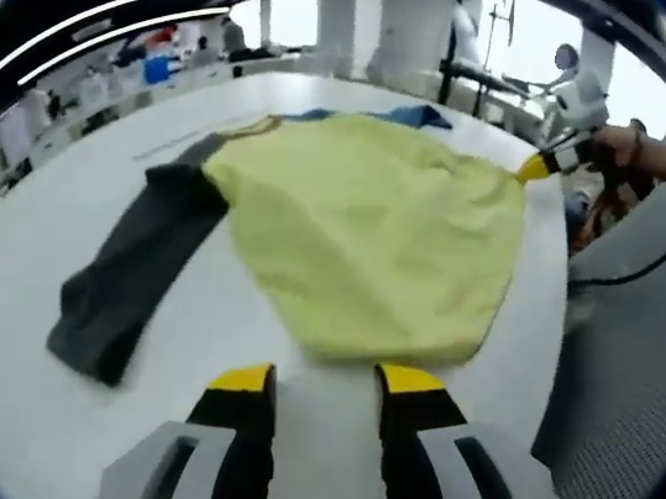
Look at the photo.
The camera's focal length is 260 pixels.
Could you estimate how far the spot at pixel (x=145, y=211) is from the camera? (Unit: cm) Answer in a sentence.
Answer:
The camera sees the spot at pixel (x=145, y=211) at a depth of 21.5 centimeters.
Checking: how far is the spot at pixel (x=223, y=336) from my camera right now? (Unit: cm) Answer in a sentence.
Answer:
The z-distance from the camera to the spot at pixel (x=223, y=336) is 14.1 centimeters.
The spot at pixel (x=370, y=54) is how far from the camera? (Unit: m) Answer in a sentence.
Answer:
The z-distance from the camera to the spot at pixel (x=370, y=54) is 3.580 meters.
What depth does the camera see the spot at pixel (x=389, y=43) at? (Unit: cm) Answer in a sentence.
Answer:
The spot at pixel (x=389, y=43) lies at roughly 376.5 centimeters from the camera.
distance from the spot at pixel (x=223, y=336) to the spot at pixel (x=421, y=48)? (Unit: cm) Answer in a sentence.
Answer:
Measured in 3D, the distance from the spot at pixel (x=223, y=336) to the spot at pixel (x=421, y=48) is 523.3 centimeters.
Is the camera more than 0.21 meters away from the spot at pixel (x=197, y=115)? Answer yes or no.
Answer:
yes
